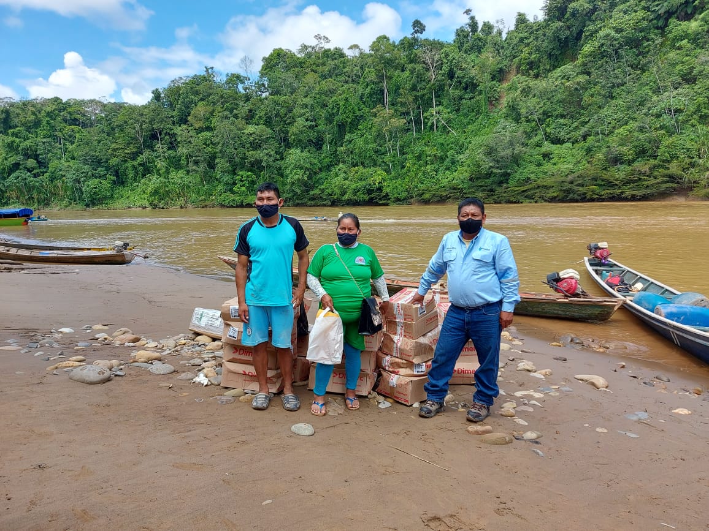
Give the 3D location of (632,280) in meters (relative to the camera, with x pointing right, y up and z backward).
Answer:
(6.62, -0.36, -9.55)

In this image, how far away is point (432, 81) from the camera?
53375 mm

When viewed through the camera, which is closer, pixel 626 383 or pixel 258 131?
pixel 626 383

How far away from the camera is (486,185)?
4162cm

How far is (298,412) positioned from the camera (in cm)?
350

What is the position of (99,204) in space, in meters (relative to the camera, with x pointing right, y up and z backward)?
(-39.65, 9.42, -62.34)

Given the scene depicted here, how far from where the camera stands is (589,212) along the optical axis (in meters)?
28.4

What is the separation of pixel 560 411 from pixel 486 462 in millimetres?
1360

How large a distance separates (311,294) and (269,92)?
69577 mm

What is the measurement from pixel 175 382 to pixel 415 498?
2668 millimetres

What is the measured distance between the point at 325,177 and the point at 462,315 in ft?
169

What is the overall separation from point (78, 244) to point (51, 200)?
177 feet

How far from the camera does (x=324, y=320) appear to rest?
3295mm

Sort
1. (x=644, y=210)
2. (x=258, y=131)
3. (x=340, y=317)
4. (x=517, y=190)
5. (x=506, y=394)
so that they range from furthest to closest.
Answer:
1. (x=258, y=131)
2. (x=517, y=190)
3. (x=644, y=210)
4. (x=506, y=394)
5. (x=340, y=317)

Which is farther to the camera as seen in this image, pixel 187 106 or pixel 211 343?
pixel 187 106

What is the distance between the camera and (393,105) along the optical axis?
56125mm

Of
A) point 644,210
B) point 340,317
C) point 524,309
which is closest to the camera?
point 340,317

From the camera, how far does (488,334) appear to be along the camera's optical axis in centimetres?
338

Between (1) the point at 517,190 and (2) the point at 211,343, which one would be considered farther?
(1) the point at 517,190

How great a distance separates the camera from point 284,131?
6050 centimetres

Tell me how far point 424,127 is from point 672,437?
54.7m

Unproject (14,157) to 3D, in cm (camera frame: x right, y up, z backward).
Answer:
(-5435, 1735, -6419)

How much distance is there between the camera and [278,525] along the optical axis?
7.09 feet
